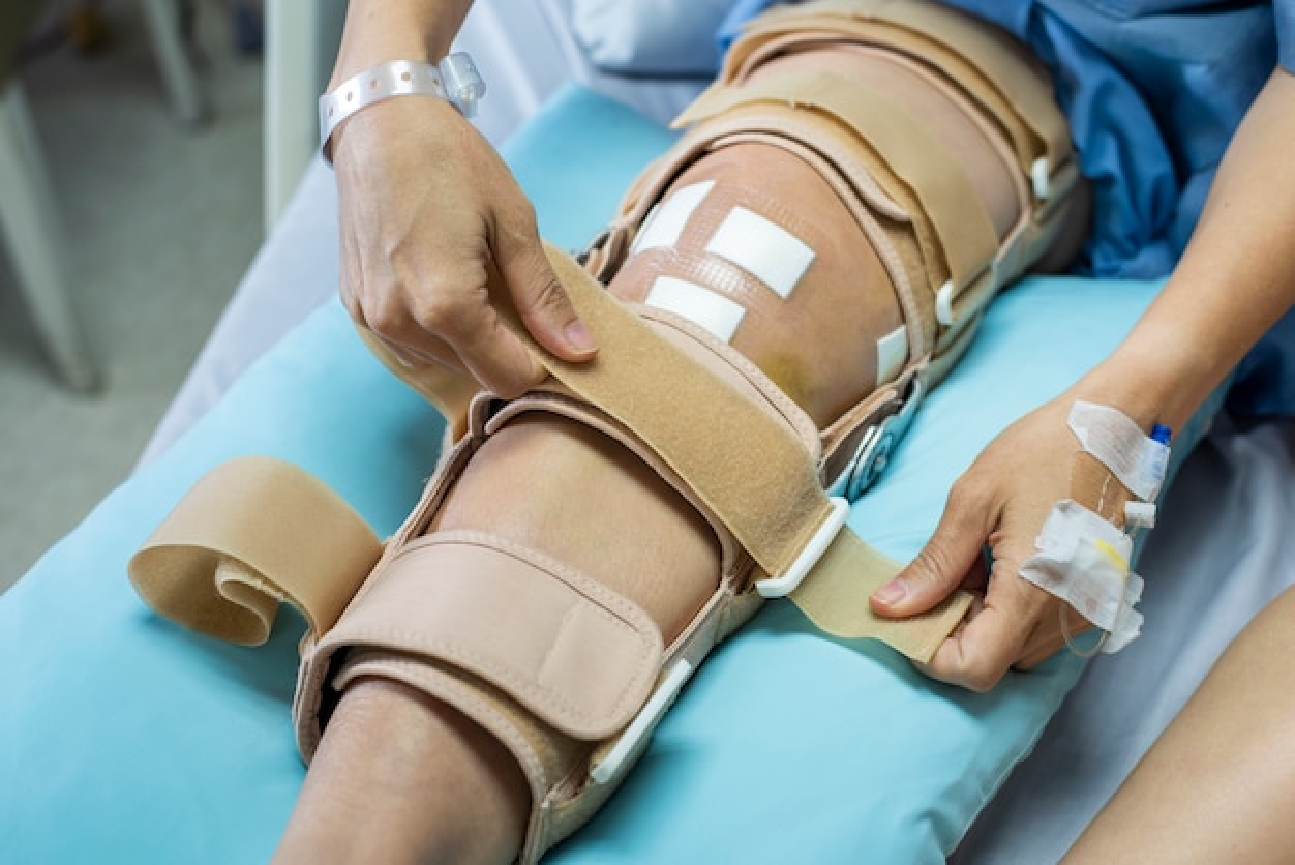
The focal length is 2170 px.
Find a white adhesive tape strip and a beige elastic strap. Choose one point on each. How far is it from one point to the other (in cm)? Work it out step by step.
White adhesive tape strip: pixel (1089, 570), depth: about 92.0 cm
Beige elastic strap: pixel (731, 462), depth: about 90.5 cm
Offset in the image plane: about 15.9 cm
Depth offset = 92.0 - 90.5 = 1.5 cm
Total distance = sqrt(offset in the image plane^2 + depth offset^2) = sqrt(15.9^2 + 1.5^2) = 16.0 cm
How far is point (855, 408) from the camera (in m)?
1.013
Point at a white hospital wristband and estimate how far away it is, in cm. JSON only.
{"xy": [400, 81], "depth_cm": 94.6}
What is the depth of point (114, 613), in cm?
96.7
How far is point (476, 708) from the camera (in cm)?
83.3
